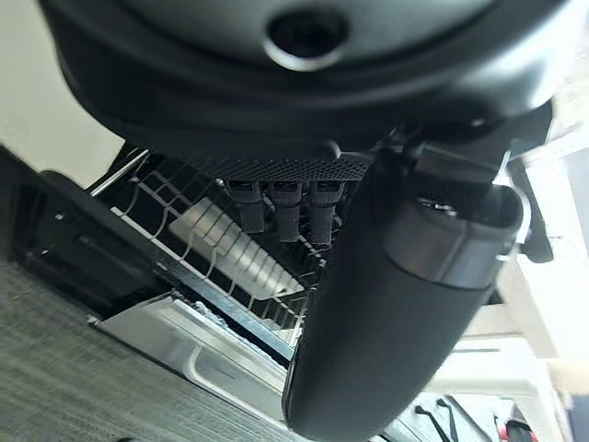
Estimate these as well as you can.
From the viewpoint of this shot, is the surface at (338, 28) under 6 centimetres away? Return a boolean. true
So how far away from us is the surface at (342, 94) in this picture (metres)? 0.053 metres
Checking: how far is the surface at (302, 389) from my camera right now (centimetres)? 8.6 centimetres
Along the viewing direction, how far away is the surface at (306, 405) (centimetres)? 8.7 centimetres
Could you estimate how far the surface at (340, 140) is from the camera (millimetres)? 62 millimetres
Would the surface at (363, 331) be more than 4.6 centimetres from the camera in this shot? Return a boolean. true
